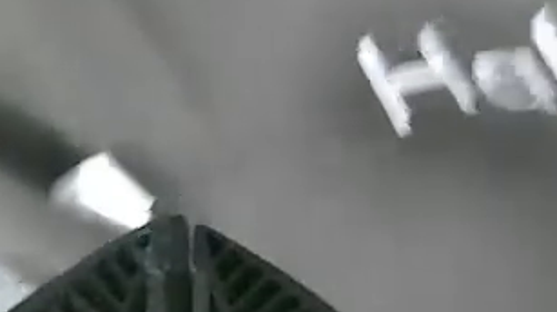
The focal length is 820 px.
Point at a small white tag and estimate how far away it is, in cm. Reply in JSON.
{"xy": [107, 191], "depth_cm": 16.9}
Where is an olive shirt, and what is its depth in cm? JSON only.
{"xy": [191, 20], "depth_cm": 16.9}
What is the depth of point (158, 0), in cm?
16.7
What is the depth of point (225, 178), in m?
0.180
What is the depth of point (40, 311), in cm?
10.5
